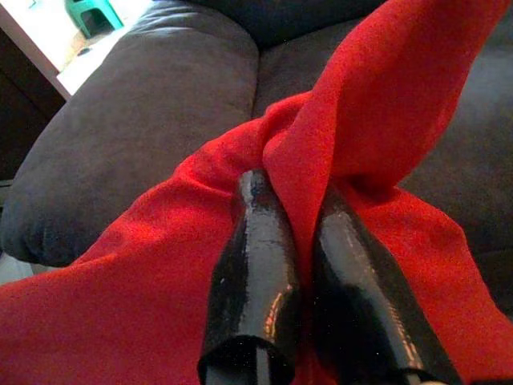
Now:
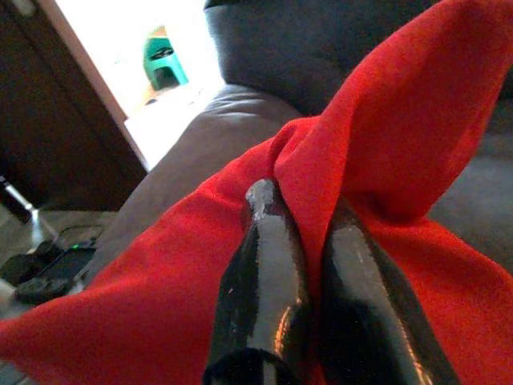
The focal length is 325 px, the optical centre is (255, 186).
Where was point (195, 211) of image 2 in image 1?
moved
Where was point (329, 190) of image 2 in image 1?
moved
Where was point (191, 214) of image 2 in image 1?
moved
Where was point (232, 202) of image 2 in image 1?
moved
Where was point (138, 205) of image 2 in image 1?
[53, 132]
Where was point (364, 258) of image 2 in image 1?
on the gripper
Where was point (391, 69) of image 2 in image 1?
moved
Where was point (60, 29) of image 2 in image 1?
out of view
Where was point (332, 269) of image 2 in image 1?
on the gripper
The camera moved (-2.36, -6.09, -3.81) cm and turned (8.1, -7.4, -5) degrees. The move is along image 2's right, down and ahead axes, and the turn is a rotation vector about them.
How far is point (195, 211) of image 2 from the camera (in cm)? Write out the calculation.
Same point in image 1: it moved, so can't triangulate
Depth by eye ~ 12.4 cm
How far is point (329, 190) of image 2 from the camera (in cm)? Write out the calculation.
Same point in image 1: it moved, so can't triangulate
Depth by eye ~ 6.9 cm
